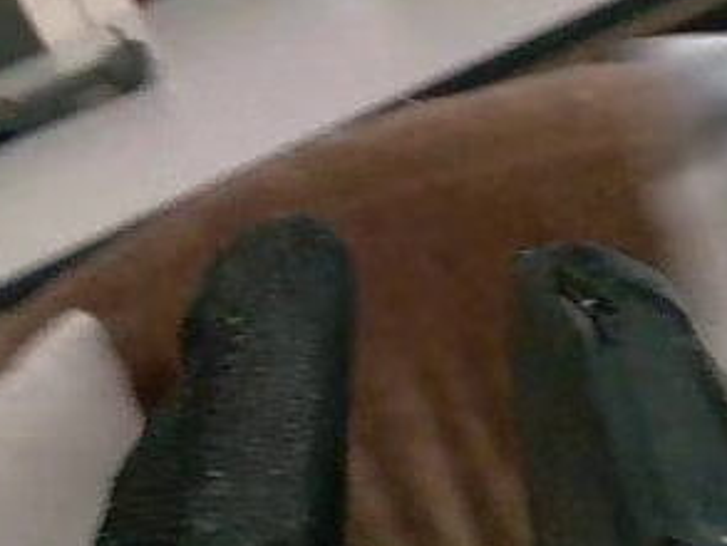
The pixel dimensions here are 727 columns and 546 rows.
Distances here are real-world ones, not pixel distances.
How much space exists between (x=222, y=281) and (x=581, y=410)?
3.3 cm

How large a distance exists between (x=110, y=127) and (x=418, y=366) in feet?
1.40

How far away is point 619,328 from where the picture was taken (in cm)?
7.6

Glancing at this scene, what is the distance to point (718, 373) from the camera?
2.94 inches

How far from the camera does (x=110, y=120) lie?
855 mm

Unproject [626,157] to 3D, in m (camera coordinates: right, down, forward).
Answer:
(0.127, -0.056, 0.494)

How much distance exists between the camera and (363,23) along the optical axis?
2.597ft

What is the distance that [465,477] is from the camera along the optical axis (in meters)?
0.51

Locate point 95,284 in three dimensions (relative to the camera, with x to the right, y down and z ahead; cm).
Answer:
(-15.1, 0.6, 57.3)

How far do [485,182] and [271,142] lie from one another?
0.18 meters

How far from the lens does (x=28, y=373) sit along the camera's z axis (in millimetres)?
458

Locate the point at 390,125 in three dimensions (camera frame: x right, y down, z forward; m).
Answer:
(0.015, -0.085, 0.578)

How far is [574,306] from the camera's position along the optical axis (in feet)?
0.26

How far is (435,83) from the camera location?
630 millimetres

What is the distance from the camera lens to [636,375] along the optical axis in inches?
2.82

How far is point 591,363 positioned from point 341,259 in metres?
0.03
